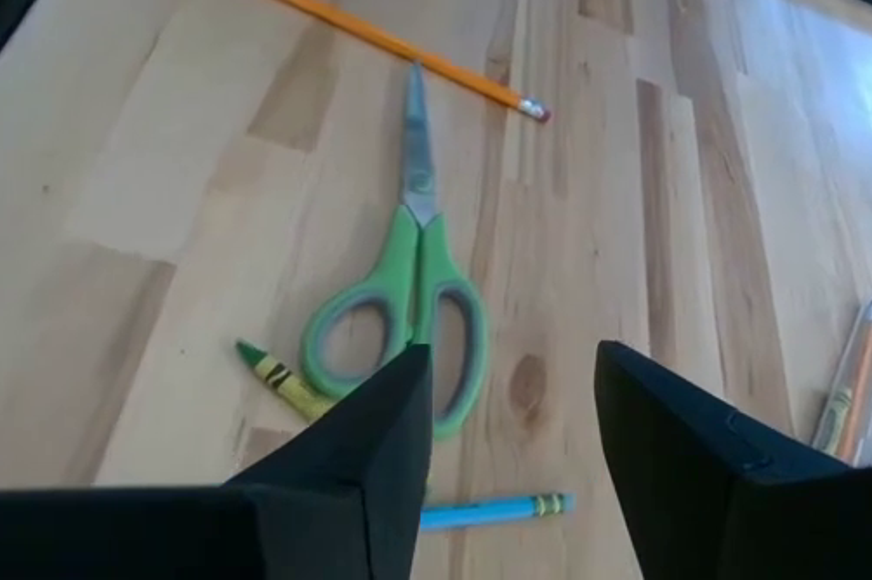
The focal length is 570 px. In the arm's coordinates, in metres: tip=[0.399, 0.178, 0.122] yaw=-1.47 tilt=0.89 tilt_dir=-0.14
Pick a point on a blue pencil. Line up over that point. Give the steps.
Blue pencil: at (492, 511)
Going straight down, the gripper lands at: (392, 467)
Error right in the picture ~ 0.041 m
Error up in the picture ~ -0.014 m
Picture right, in the arm's axes = (cos(yaw), sin(yaw)) = (cos(-1.47), sin(-1.47)) = (0.101, -0.995)
Picture up, in the arm's axes = (-sin(yaw), cos(yaw)) = (0.995, 0.101)
Move = error right * picture right + error up * picture up = 0.041 * (0.101, -0.995) + (-0.014) * (0.995, 0.101) = (-0.010, -0.042) m
Goal = tip + move = (0.399, 0.178) + (-0.010, -0.042) = (0.389, 0.136) m
Length of the move = sqrt((-0.010)**2 + (-0.042)**2) = 0.043 m
Lined up already (within 0.02 m)? 0.043 >= 0.02, so no
